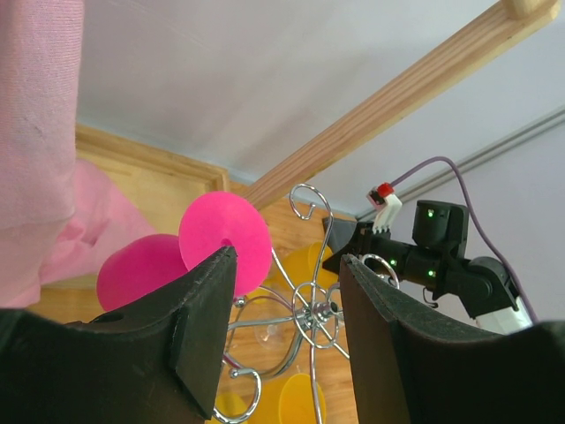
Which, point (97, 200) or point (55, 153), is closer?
point (55, 153)

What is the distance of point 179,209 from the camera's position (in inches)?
24.85

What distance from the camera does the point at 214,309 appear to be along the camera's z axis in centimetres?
10.8

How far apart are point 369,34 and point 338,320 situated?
0.46m

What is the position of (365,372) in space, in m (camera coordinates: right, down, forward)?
(0.022, 0.044, 0.097)

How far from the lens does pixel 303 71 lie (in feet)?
1.90

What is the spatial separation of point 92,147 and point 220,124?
0.22 metres

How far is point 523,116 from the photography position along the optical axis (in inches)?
31.63

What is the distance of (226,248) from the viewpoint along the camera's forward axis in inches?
5.62

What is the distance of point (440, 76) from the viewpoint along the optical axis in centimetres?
37.4

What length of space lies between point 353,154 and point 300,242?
24.8 cm

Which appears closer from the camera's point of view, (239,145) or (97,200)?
(97,200)

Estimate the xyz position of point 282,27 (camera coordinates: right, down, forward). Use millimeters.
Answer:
(-8, -272, 497)

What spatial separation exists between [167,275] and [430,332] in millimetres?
235

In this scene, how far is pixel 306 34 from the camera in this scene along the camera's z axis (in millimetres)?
515

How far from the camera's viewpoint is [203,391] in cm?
9.9

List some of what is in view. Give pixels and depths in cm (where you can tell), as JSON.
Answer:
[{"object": "rack", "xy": [322, 309], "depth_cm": 28.1}, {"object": "pink glass", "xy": [226, 243]}]

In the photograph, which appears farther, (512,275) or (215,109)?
(215,109)
